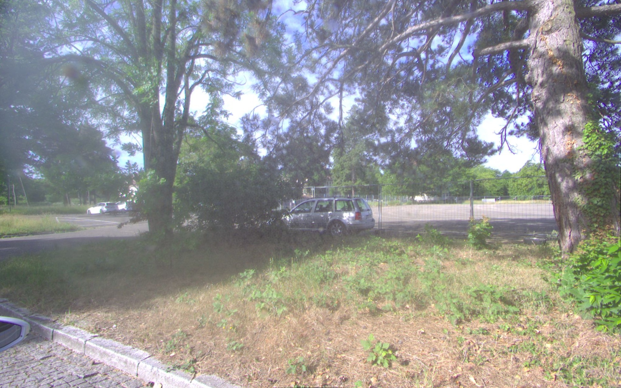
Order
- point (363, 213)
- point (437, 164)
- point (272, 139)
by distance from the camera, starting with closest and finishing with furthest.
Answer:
point (272, 139) < point (363, 213) < point (437, 164)

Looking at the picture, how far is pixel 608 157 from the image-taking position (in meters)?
4.41

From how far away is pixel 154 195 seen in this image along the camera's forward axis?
19.2 feet

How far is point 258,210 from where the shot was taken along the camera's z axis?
9097mm

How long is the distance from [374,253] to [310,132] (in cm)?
412

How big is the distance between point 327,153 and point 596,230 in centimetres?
644

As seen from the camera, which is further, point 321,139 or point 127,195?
point 321,139

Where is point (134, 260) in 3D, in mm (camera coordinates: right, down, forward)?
(-3916, 1289, 7043)

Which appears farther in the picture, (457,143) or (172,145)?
(457,143)

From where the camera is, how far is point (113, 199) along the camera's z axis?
4680 millimetres

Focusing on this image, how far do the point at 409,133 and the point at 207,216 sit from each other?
26.3 feet

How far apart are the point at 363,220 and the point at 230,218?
4653 millimetres

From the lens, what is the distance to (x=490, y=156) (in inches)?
479

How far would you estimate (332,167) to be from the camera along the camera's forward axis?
1077 centimetres

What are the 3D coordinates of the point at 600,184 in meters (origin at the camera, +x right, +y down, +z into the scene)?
(3.97, -0.21, 4.35)

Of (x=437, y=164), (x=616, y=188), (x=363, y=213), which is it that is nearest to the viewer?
(x=616, y=188)

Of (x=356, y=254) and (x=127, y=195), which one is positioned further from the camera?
(x=356, y=254)

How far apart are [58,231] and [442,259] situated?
18.6 m

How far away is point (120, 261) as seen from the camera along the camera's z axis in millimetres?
6342

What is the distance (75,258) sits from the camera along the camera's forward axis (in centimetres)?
684

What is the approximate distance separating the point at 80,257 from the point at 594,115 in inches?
371

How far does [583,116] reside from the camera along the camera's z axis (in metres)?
4.64

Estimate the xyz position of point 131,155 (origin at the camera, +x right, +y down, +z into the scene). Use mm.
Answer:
(-3006, -717, 5309)
